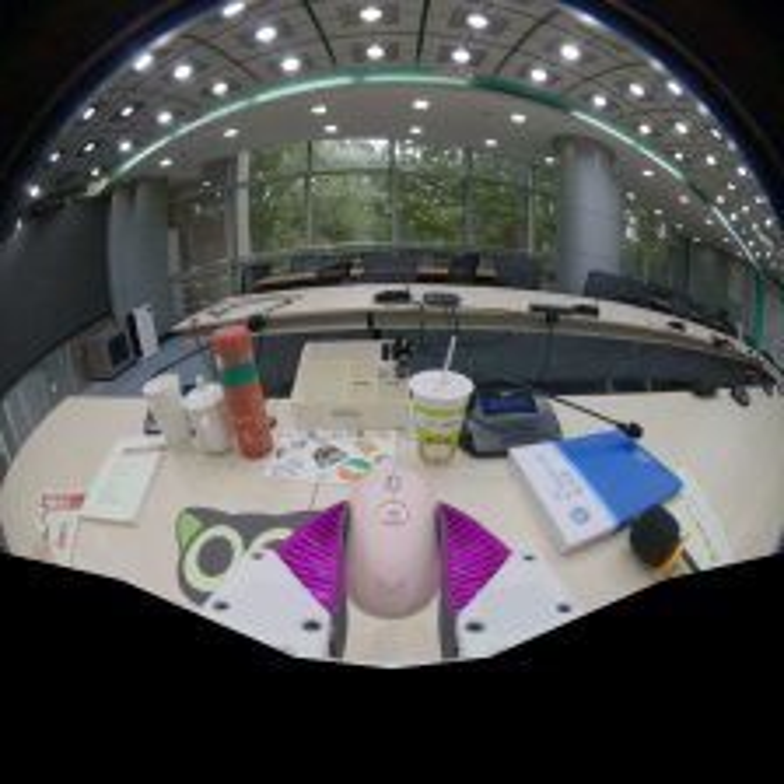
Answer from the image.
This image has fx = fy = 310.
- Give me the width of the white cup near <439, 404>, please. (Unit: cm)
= 6.4
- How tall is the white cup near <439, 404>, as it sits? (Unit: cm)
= 13.4
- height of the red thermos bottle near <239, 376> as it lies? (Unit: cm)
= 21.4
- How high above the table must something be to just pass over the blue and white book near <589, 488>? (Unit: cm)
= 3.1
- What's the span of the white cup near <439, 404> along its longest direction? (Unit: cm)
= 13.8
